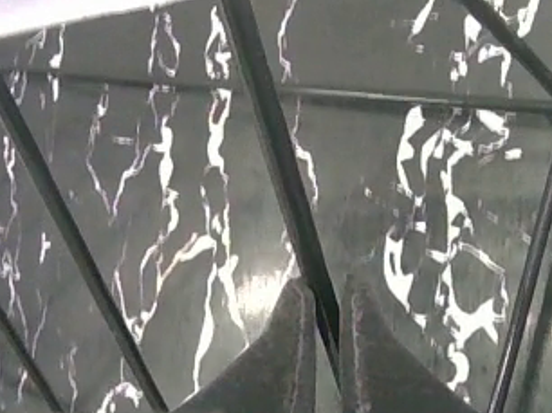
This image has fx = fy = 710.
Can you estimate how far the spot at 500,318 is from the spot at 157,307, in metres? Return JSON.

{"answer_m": 0.176}

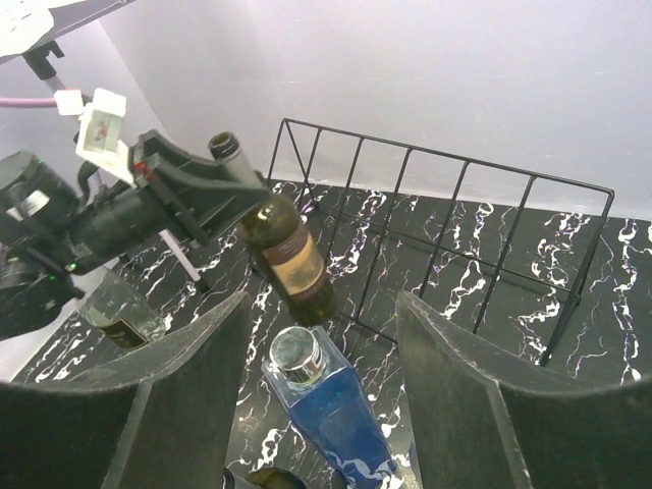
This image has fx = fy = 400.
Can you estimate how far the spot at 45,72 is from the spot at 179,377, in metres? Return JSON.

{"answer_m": 0.669}

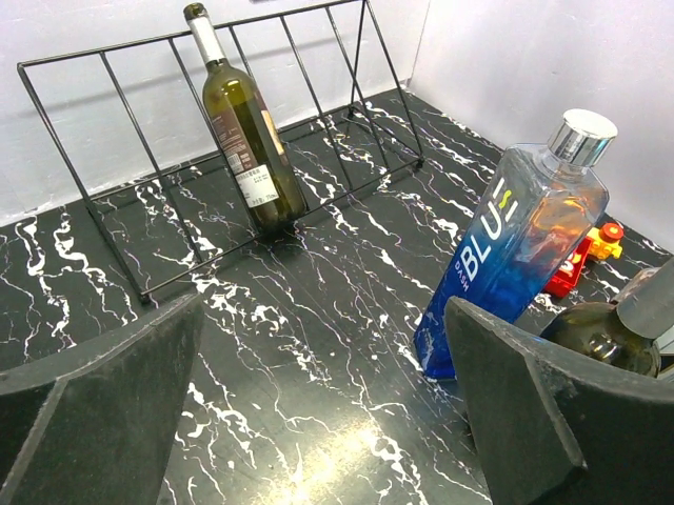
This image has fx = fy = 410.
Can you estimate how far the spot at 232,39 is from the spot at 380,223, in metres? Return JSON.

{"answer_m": 0.357}

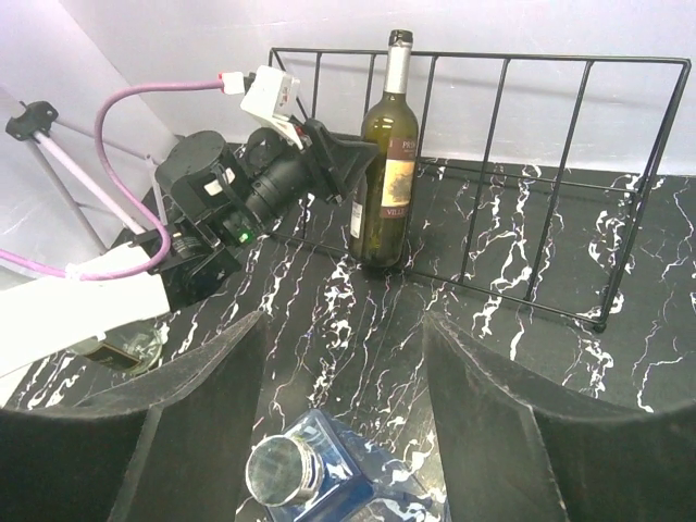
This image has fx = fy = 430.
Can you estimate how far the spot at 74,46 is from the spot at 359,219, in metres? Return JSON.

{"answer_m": 0.644}

